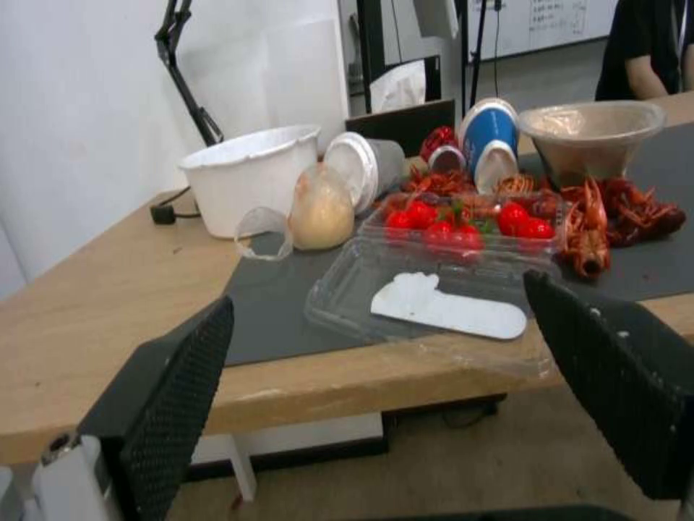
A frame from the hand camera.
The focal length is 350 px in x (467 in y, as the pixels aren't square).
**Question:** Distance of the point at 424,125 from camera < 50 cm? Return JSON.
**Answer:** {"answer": false}

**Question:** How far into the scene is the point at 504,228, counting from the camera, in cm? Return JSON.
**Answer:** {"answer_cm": 34.4}

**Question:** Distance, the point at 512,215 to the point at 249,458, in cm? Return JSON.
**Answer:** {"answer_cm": 102.3}

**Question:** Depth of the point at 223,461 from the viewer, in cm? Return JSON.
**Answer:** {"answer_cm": 111.2}

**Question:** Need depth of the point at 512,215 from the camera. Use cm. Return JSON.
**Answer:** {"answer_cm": 34.1}

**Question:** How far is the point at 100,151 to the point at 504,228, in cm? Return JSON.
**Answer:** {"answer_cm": 89.4}

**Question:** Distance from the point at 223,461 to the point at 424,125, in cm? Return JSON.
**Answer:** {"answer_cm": 96.2}

